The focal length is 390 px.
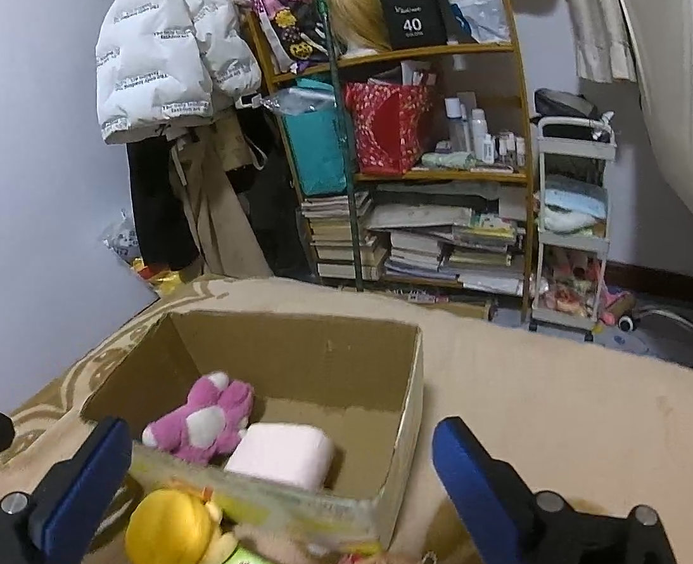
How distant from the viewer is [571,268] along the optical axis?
1.06 metres

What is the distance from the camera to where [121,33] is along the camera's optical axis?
2.396 feet

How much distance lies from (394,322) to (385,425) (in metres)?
0.11

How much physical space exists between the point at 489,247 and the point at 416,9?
25.88 inches

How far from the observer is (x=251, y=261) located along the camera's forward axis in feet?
4.12

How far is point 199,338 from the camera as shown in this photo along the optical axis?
36.5 cm

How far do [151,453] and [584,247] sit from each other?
3.257 ft

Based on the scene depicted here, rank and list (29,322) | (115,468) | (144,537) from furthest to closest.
(29,322) → (144,537) → (115,468)

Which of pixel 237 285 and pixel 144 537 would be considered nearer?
pixel 144 537

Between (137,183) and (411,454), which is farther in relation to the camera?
(137,183)

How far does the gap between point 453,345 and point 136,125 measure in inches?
33.48

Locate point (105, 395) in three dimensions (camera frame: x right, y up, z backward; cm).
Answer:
(-20.3, -9.5, -27.7)

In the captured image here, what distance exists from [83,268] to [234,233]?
55.4 cm

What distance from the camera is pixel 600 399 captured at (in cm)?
32.3

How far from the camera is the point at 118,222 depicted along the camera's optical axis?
121.4 cm

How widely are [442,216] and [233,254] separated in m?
0.68

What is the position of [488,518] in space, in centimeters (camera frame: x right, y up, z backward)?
(3.5, -5.3, -7.5)

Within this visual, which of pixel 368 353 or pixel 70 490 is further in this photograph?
pixel 368 353

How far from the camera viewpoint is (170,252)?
1.17m

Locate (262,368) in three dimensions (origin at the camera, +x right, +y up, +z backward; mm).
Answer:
(-80, -84, -365)

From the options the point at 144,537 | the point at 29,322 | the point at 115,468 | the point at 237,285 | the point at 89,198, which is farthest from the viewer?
the point at 89,198

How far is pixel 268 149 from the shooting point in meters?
1.26

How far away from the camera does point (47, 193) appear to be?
98.8 cm
